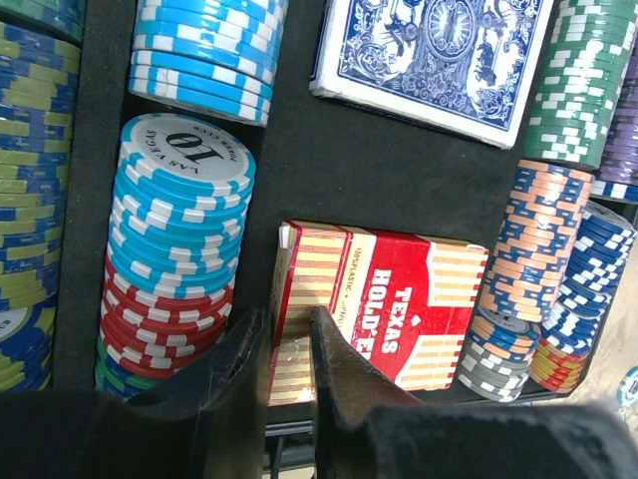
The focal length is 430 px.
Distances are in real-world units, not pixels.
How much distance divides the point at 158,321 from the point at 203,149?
5.3 cm

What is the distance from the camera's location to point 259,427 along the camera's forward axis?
0.10 metres

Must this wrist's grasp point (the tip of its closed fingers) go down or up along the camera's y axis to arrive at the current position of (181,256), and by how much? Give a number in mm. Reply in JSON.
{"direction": "up", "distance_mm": 22}

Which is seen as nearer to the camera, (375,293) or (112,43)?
(112,43)

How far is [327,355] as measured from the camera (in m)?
0.10

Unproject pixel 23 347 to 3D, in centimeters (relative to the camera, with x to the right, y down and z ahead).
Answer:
(-7.9, 2.9, 11.1)

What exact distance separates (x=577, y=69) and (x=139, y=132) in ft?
0.55

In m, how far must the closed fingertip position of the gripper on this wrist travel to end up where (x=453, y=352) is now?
0.08

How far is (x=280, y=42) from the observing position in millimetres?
122

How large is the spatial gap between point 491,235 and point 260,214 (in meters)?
0.11

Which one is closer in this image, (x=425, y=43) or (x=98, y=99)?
(x=98, y=99)

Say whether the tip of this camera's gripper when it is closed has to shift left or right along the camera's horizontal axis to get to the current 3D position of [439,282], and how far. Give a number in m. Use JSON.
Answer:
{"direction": "right", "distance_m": 0.057}

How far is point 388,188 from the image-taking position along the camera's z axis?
6.19 inches

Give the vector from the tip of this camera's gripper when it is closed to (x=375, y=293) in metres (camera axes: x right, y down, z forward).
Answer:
(0.030, -0.006, 0.009)

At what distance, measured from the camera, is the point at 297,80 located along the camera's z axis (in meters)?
0.13

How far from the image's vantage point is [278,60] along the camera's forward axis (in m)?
0.13

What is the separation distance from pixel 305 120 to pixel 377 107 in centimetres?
2.4

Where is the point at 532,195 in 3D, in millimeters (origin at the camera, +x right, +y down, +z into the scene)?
(90, -19, 181)

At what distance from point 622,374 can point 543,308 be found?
27.7cm

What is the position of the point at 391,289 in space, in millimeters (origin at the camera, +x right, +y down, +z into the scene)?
(27, 19, 160)

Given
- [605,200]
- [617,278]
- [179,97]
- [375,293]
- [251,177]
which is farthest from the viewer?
[605,200]

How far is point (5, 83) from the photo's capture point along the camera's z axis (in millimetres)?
91

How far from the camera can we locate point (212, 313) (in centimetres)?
12.9

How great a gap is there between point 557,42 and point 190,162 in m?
0.15

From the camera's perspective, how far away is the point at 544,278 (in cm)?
18.5

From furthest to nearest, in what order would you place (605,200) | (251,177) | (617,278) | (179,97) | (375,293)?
(605,200), (617,278), (375,293), (251,177), (179,97)

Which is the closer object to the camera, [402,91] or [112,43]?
[112,43]
